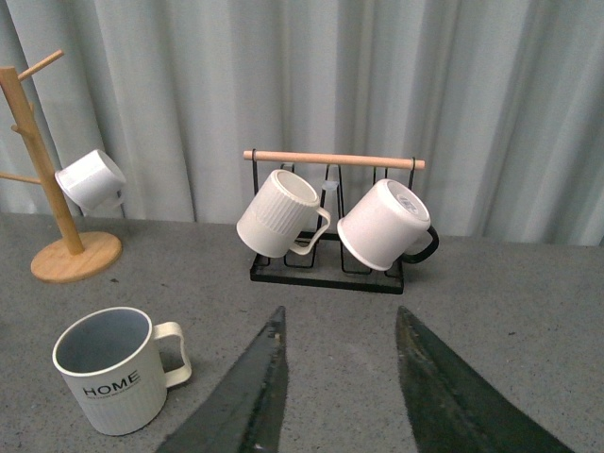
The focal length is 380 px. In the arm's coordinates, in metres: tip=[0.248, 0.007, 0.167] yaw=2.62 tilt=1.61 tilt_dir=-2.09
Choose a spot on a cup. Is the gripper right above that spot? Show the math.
Cup: at (110, 369)
Spot straight below the gripper: below the picture
Error right in the picture ~ -0.171 m
Error up in the picture ~ 0.139 m
Picture right, in the arm's axes = (cos(yaw), sin(yaw)) = (cos(2.62), sin(2.62)) = (-0.867, 0.498)
Picture up, in the arm's axes = (-sin(yaw), cos(yaw)) = (-0.498, -0.867)
Move = error right * picture right + error up * picture up = -0.171 * (-0.867, 0.498) + 0.139 * (-0.498, -0.867) = (0.079, -0.206) m
New position = tip + move = (0.248, 0.007) + (0.079, -0.206) = (0.327, -0.199) m
Length of the move = sqrt(0.079**2 + (-0.206)**2) = 0.221 m
Lined up (within 0.02 m)? 0.221 >= 0.02, so no
